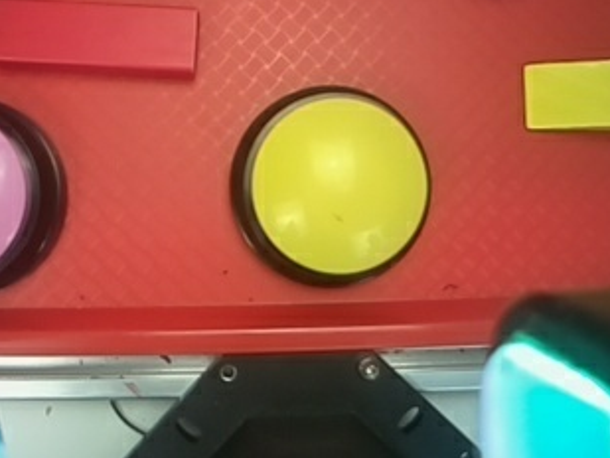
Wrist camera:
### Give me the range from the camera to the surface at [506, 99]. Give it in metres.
Roughly 0.311m.

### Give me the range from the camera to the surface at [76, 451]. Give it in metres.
Roughly 0.306m.

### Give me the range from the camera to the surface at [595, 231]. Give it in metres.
Roughly 0.317m.

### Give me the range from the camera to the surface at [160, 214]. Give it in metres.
Roughly 0.299m.

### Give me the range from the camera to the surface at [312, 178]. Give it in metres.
Roughly 0.271m.

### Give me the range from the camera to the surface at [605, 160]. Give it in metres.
Roughly 0.317m.

